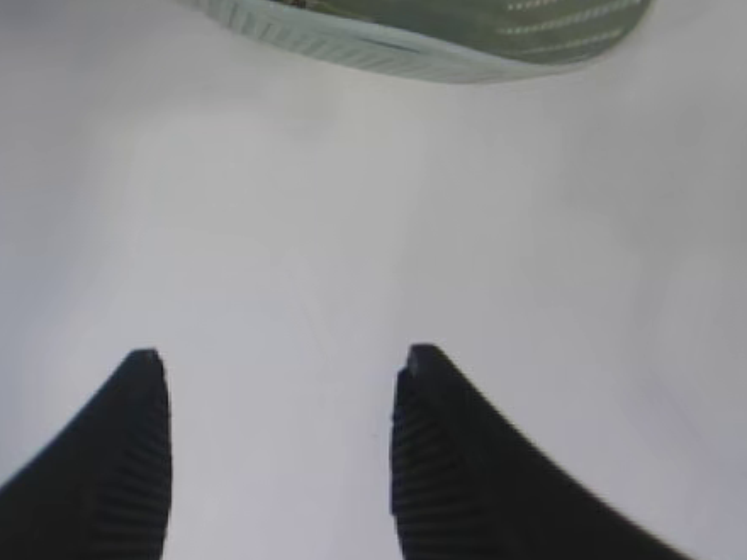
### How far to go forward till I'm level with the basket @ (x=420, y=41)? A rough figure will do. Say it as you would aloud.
five inches

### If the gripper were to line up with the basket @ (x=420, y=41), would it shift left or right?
right

